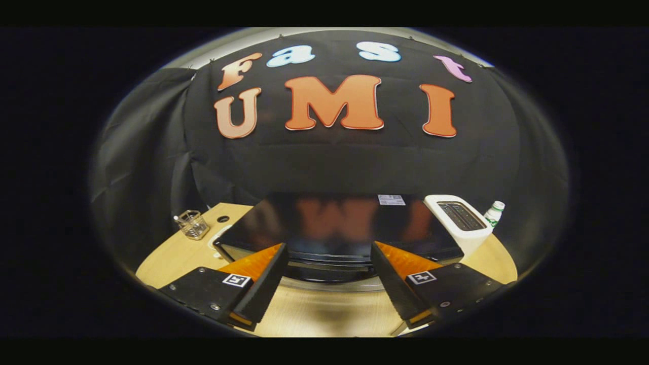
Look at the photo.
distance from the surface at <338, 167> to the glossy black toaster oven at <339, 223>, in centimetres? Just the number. 38
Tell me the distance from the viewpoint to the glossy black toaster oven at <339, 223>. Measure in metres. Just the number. 0.26
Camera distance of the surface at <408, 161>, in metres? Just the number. 0.55
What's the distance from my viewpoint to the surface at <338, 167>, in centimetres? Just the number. 60
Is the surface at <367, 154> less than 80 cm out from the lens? Yes
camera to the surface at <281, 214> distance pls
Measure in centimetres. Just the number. 28
